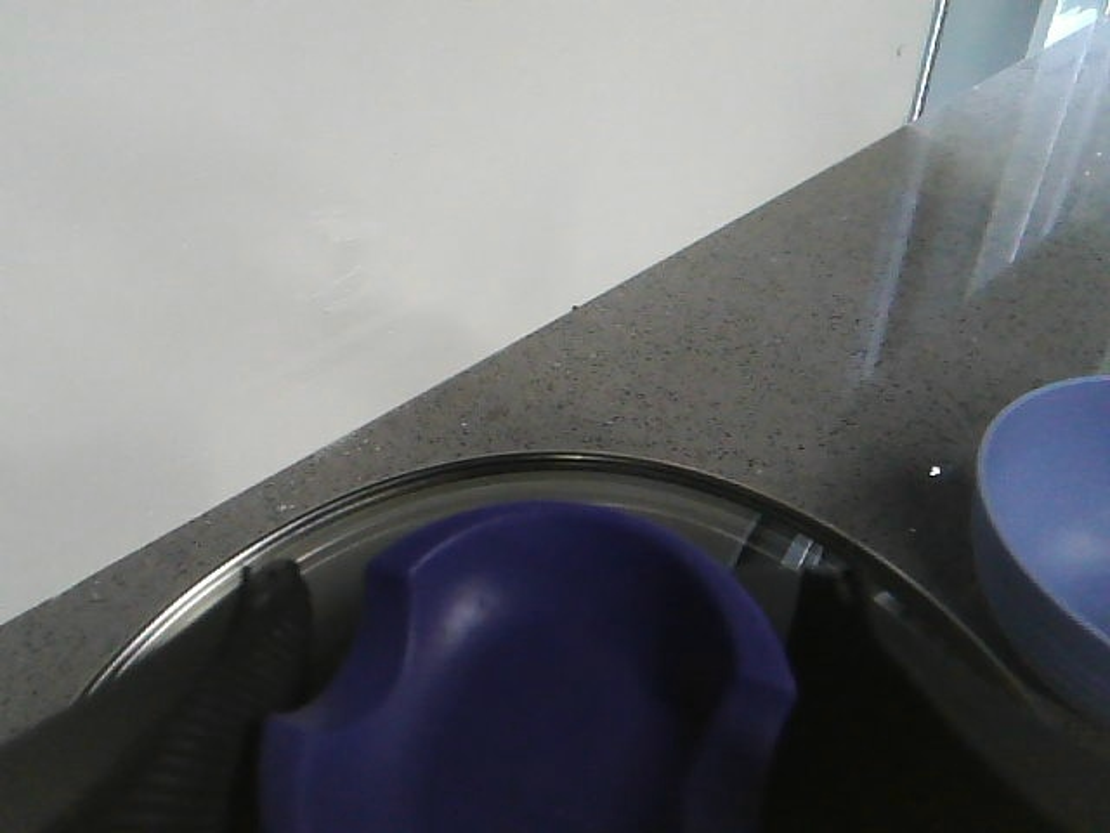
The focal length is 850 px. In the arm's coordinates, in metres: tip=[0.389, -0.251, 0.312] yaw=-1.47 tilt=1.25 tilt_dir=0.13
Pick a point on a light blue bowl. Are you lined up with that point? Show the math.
Light blue bowl: at (1043, 507)
Where the gripper would land if lowered vertically: (553, 625)
Offset right in the picture ≈ 0.190 m
Offset up in the picture ≈ 0.167 m
Picture right, in the arm's axes = (cos(yaw), sin(yaw)) = (cos(-1.47), sin(-1.47)) = (0.101, -0.995)
Picture up, in the arm's axes = (-sin(yaw), cos(yaw)) = (0.995, 0.101)
Move = offset right × picture right + offset up × picture up = 0.190 × (0.101, -0.995) + 0.167 × (0.995, 0.101) = (0.185, -0.172) m
Target = tip + move = (0.389, -0.251) + (0.185, -0.172) = (0.574, -0.423) m
Length of the move = √(0.185² + (-0.172)²) = 0.253 m
Lined up (within 0.02 m)? 0.253 ≥ 0.02, so no
